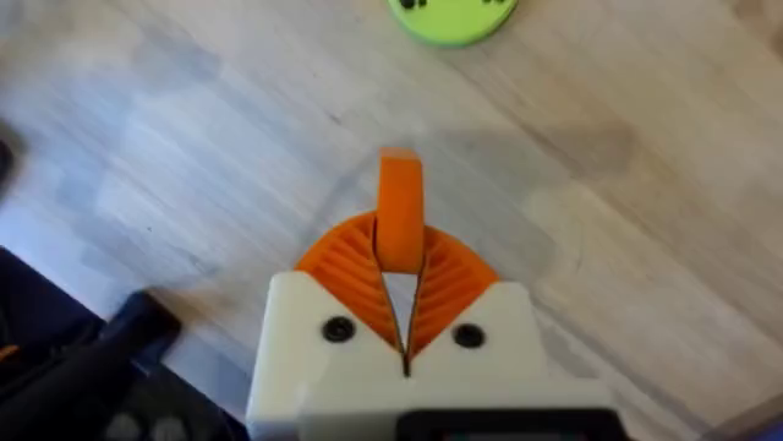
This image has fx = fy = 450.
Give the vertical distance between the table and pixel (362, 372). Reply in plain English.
Its height is 22.9 centimeters.
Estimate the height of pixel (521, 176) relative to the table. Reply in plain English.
It's 0.0 centimeters up.
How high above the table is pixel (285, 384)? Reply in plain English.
Its height is 23.3 centimeters.
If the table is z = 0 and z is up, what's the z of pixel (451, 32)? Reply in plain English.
Its height is 2.1 centimeters.
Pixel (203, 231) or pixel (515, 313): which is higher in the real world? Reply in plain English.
It's pixel (515, 313).
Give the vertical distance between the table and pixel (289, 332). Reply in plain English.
Its height is 22.0 centimeters.
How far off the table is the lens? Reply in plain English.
It's 32.0 centimeters up.
